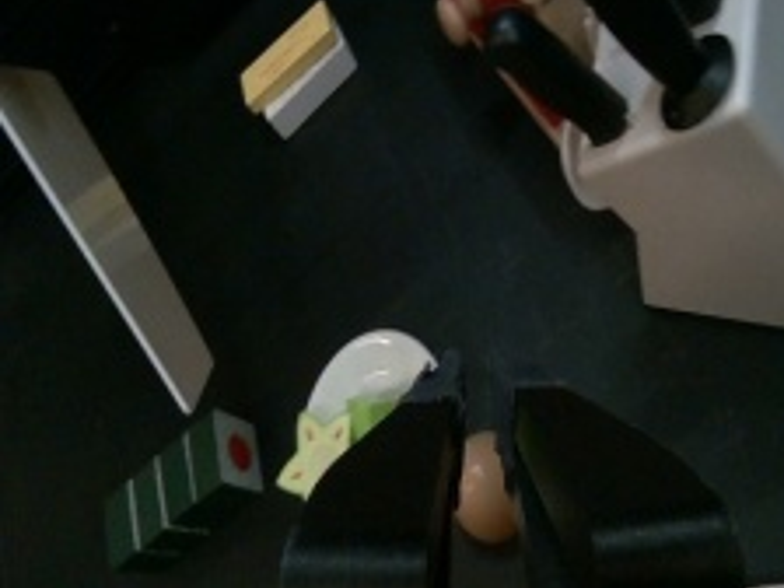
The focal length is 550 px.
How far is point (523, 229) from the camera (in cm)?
32.5
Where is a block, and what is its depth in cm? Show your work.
Position in the image: (309, 36)
Endpoints: (275, 42), (305, 72)
Span in the image = √((305 − 275)² + (72 − 42)²) = 42 px
Physical span ≈ 3.0 cm
Distance = focal length × physical span ÷ span in the image = 550 × 3.0 ÷ 42 = 39.3 cm
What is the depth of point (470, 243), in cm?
33.6
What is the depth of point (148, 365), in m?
0.417
